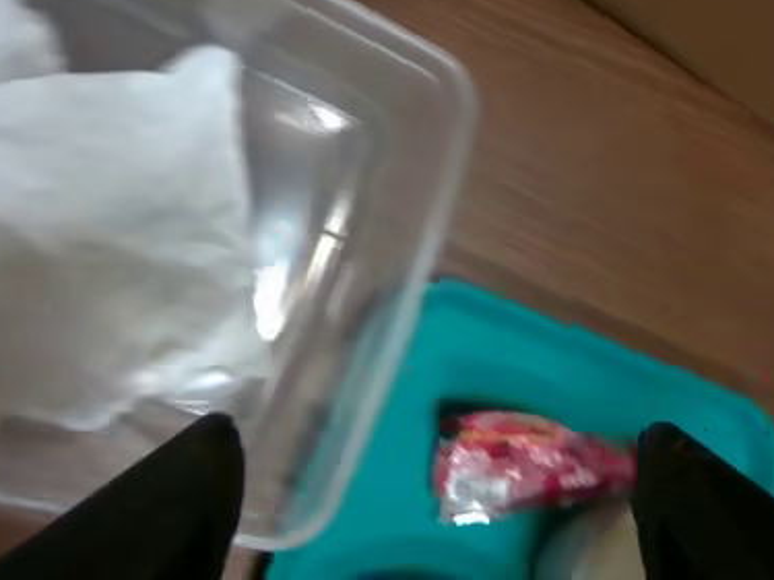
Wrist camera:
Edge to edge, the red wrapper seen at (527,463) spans five centimetres.
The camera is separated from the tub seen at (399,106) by twenty-nine centimetres.
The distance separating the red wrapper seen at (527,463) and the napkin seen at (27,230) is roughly twenty-seven centimetres.
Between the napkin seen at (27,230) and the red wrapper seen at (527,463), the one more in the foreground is the napkin.
